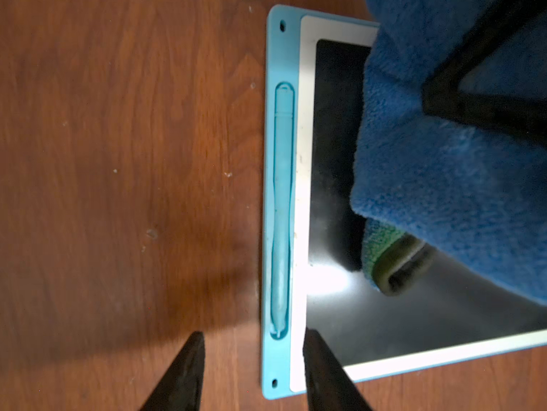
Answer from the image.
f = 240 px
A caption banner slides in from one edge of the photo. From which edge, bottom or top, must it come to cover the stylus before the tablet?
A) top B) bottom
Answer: A
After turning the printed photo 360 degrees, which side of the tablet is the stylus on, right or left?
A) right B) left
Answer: B
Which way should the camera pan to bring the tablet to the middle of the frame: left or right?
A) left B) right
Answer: B
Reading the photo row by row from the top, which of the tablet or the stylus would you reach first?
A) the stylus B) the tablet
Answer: A
